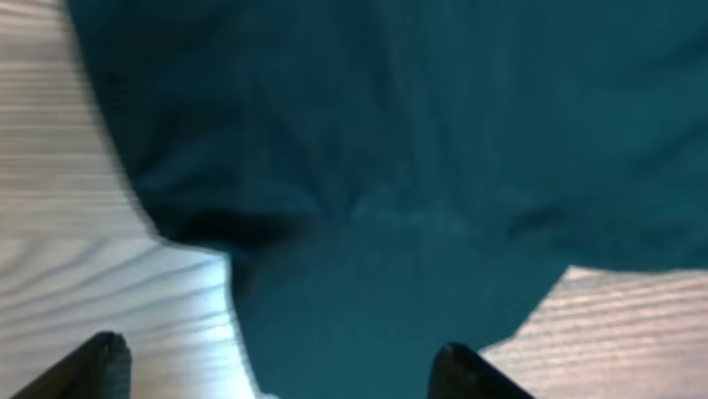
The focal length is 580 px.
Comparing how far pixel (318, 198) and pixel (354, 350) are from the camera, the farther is pixel (354, 350).
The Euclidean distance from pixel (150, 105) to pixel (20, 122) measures 5.6 cm.
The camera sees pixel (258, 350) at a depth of 29.4 cm.
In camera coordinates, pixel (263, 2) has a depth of 21.7 cm.
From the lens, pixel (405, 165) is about 25.6 cm away.
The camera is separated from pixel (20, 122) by 22.4 cm.
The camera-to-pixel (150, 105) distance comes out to 22.9 cm.
